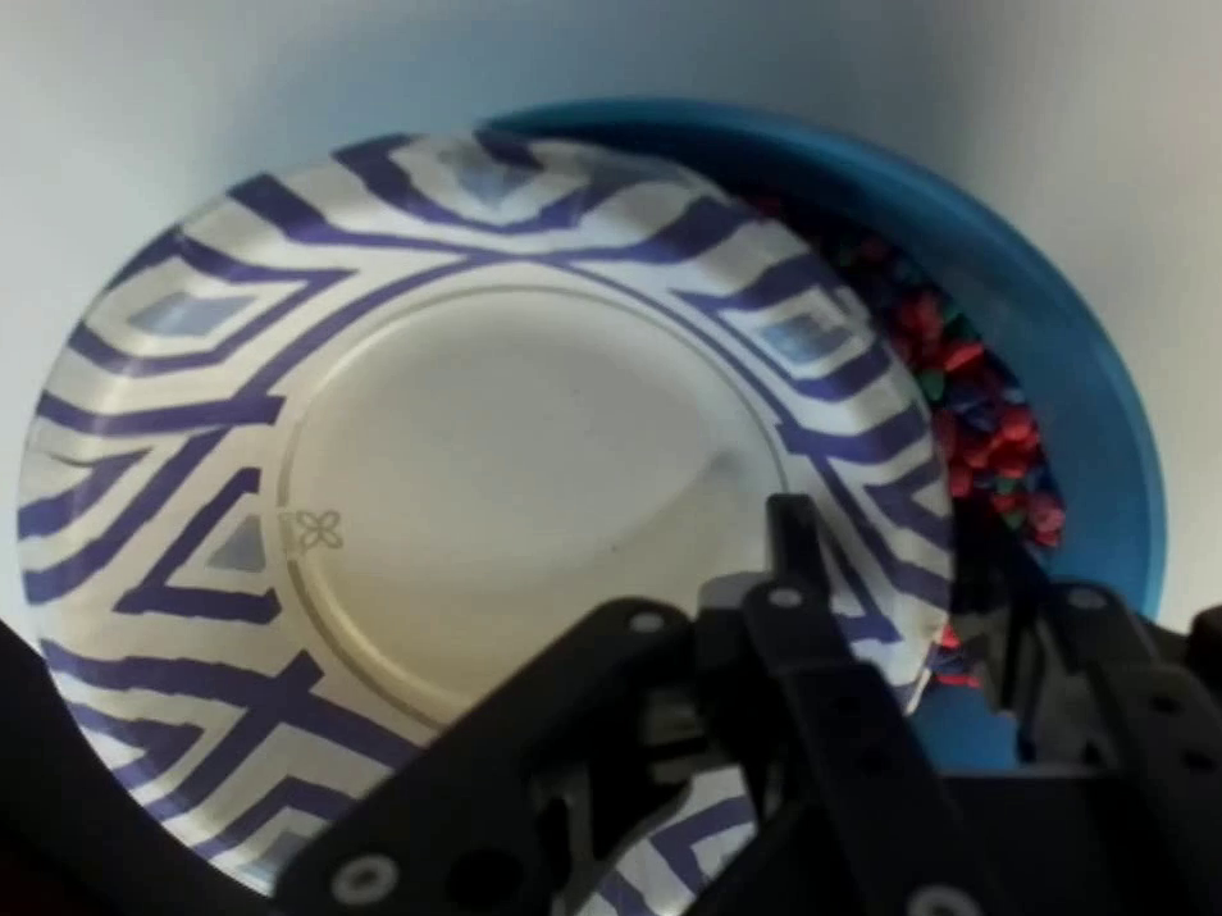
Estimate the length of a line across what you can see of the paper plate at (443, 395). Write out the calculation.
Physical size ≈ 14.5 cm
Opposite edges: (30, 599), (885, 346)
Size in the image = sqrt((885 - 30)^2 + (599 - 346)^2) = 892 px
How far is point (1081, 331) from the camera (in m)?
0.135
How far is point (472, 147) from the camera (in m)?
0.131
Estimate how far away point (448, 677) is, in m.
0.205
